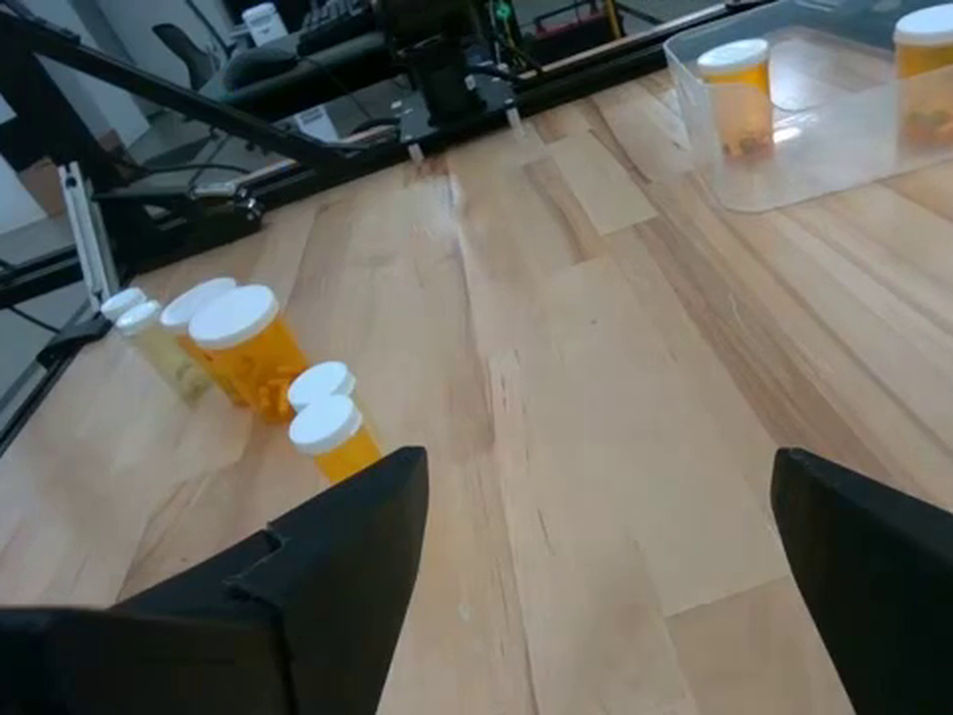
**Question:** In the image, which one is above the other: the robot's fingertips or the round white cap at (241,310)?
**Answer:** the round white cap at (241,310)

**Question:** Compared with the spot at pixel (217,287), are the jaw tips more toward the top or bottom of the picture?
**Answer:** bottom

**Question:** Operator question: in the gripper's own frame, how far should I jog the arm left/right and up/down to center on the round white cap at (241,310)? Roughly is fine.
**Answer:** left 17 centimetres, down 4 centimetres

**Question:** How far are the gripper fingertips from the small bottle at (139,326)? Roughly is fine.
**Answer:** approximately 38 centimetres

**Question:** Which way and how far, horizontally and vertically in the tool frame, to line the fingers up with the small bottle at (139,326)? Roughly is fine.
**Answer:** left 26 centimetres, down 6 centimetres

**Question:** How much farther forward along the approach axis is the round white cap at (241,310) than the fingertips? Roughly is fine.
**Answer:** approximately 22 centimetres

